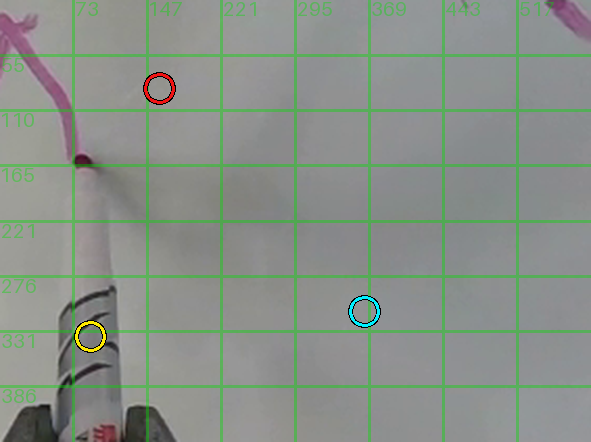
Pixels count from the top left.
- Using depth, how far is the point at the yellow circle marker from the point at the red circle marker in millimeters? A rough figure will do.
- ~48mm
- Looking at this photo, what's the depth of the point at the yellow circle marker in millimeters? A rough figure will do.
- ~137mm
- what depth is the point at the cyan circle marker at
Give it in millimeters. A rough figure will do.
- ~191mm
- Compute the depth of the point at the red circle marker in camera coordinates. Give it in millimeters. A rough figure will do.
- ~160mm
